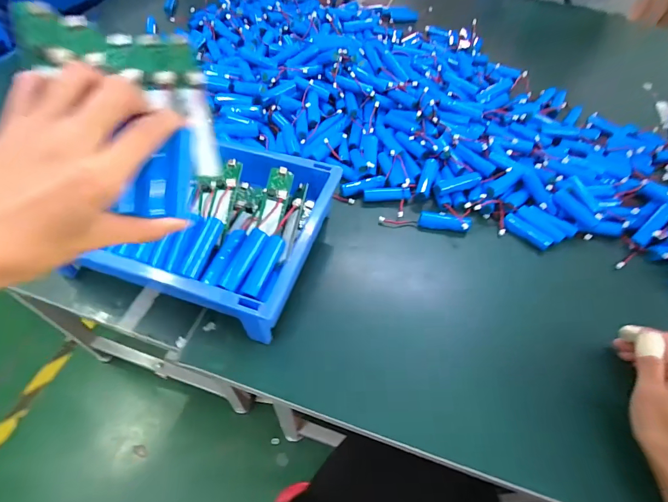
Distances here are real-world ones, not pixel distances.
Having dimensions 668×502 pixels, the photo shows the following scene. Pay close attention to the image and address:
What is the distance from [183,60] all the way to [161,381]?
3.384 feet

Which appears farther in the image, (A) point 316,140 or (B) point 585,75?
(B) point 585,75

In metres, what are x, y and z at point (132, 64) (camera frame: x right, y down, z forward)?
(-0.155, -0.144, 0.281)

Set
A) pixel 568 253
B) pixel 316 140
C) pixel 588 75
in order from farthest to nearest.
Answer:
pixel 588 75
pixel 316 140
pixel 568 253

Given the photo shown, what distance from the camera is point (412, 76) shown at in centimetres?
64.7

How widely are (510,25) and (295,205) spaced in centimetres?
119.6

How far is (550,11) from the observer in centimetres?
108.4

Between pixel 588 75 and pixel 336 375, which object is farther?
pixel 588 75

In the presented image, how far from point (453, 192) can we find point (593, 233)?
0.621 feet

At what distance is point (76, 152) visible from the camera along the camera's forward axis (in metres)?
0.203

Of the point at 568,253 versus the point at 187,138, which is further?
the point at 568,253

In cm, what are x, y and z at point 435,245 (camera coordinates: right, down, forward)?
(13.9, -0.7, 50.0)

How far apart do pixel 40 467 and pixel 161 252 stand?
102.1 centimetres

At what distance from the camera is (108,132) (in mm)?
215

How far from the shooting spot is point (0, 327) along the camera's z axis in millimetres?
1235

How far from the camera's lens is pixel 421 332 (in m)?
0.480

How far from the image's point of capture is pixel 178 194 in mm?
270

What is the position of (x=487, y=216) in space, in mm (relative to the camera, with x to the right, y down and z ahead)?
(217, -49, 517)

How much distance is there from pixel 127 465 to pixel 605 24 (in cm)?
178.2

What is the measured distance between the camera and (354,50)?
66.1 centimetres

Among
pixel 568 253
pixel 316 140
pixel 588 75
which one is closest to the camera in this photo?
pixel 568 253

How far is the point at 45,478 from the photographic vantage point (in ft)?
3.145

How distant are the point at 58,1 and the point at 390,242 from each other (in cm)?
91.8
